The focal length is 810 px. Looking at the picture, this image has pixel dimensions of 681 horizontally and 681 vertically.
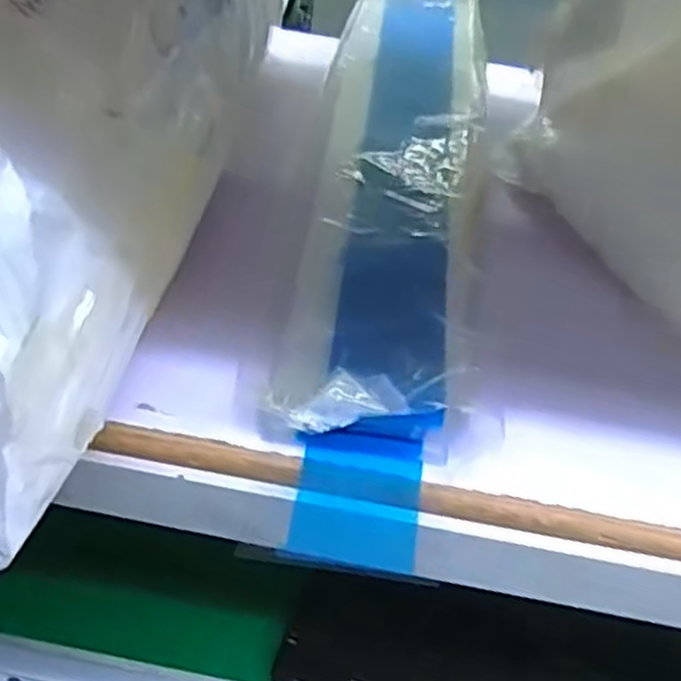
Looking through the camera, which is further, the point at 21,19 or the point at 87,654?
the point at 87,654

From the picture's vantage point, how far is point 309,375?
30.2 cm

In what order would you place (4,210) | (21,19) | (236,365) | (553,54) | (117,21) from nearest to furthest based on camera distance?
(4,210) < (21,19) < (117,21) < (236,365) < (553,54)

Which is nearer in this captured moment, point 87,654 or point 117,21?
point 117,21

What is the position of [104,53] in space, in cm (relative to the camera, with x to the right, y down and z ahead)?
(-7.1, -8.6, 24.7)

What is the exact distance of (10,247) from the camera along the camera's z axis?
8.15 inches

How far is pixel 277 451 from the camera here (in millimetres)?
283

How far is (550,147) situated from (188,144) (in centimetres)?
17.9

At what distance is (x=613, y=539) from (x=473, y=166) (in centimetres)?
18.1

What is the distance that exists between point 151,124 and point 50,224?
2.45 inches

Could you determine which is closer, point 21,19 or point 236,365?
point 21,19

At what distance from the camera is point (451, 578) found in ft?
1.011

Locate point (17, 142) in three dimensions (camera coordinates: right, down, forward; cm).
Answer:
(-8.4, -5.1, 21.4)

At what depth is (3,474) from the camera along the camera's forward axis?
0.221 m

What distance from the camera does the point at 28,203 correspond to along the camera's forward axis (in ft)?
0.696

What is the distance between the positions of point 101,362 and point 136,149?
2.67 inches

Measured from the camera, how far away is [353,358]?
0.293 m

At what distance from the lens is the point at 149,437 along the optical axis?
0.954 feet

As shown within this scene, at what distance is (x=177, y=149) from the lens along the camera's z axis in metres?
0.280

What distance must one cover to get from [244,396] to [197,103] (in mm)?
107

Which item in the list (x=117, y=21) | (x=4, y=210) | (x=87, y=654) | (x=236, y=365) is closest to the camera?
(x=4, y=210)

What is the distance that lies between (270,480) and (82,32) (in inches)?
6.03

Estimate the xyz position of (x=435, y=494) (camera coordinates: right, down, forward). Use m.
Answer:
(0.033, 0.053, 0.277)
